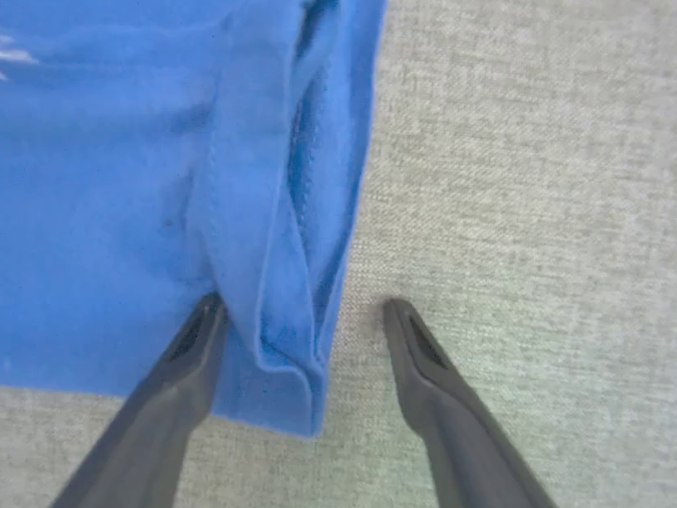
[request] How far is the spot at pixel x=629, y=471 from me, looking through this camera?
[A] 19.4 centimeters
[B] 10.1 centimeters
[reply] [B] 10.1 centimeters
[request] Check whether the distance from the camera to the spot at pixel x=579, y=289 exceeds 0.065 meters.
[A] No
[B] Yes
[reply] [B] Yes
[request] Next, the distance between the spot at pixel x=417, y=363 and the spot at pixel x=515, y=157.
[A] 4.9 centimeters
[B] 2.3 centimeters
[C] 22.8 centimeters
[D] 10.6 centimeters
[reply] [A] 4.9 centimeters
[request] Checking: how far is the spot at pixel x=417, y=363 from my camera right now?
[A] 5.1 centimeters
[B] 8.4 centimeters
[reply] [B] 8.4 centimeters
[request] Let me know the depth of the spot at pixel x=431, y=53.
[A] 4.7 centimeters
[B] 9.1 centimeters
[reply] [B] 9.1 centimeters
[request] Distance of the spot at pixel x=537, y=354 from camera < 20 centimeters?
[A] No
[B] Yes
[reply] [B] Yes
